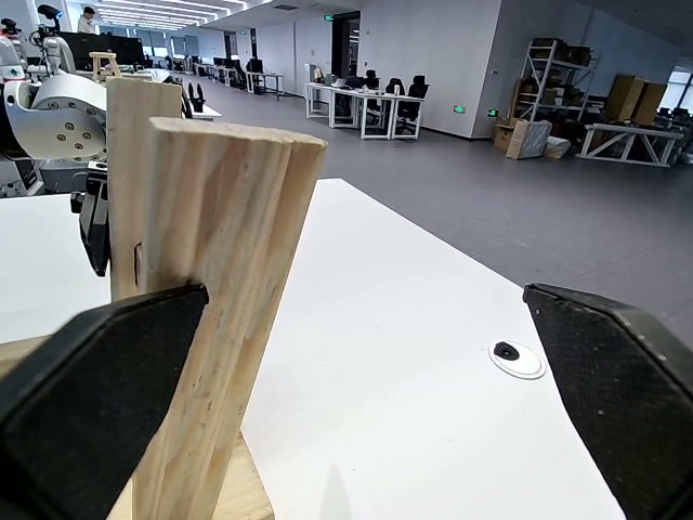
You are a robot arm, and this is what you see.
(1) How much more distant than pixel (119, 415) is pixel (229, 215)? (Unit: inches)
Solution: 1.2in
(2) What's the depth of pixel (517, 503) in this frame? (Unit: inches)
Solution: 9.3in
(3) More than 8.7in between the camera and pixel (95, 294)? Answer yes or no.
Solution: yes
(4) What is the direct line distance between pixel (95, 294) and pixel (517, 503)? (Unit: inches)
Solution: 19.3in
